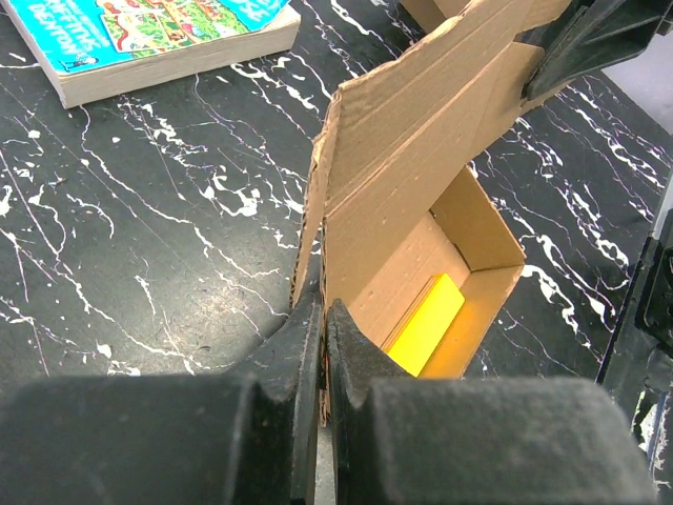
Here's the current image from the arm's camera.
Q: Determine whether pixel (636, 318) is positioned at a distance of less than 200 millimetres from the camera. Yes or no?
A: No.
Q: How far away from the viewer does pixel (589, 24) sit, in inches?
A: 8.8 inches.
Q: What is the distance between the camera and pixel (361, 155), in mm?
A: 122 millimetres.
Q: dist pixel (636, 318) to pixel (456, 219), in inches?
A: 9.4 inches.
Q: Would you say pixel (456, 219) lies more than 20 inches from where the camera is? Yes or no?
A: No.
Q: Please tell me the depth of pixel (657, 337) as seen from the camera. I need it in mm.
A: 401 millimetres.
